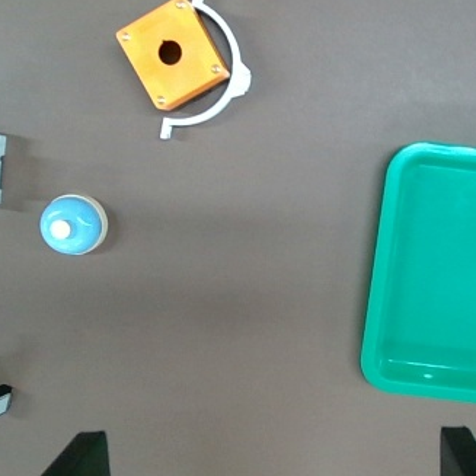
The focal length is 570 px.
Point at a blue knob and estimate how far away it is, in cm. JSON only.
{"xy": [73, 220], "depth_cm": 56.5}
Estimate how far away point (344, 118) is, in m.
0.577
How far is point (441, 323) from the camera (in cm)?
61.1
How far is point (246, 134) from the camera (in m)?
0.582
